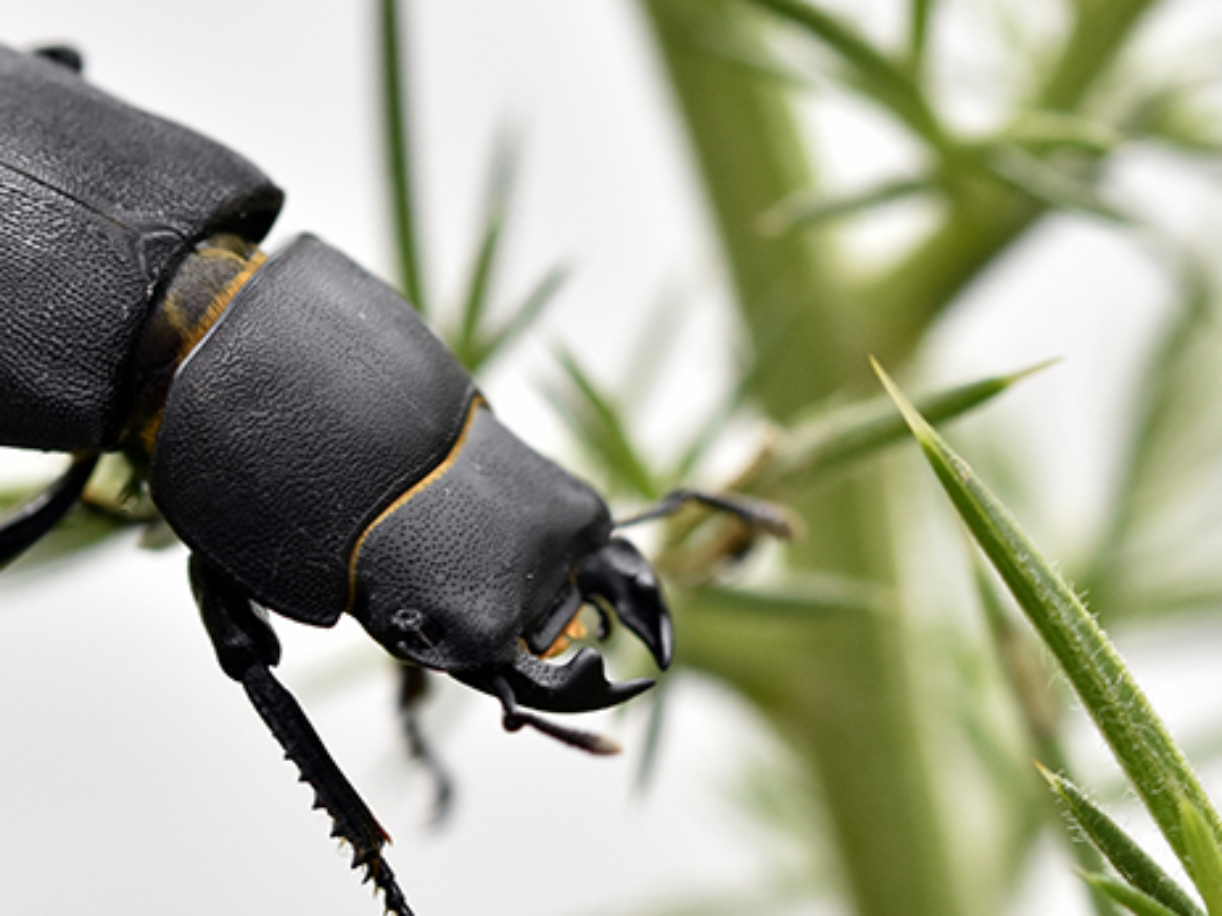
> What distance separates the green needle-like leaf at (1072, 642) from the camera? Use mm. Roughly is fine. Return JSON.
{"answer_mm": 52}
> Calculate the distance from the green needle-like leaf at (1072, 642) to the plant leaf at (803, 19). Use mm. Roughly is fine. Return JSON.
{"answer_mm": 25}
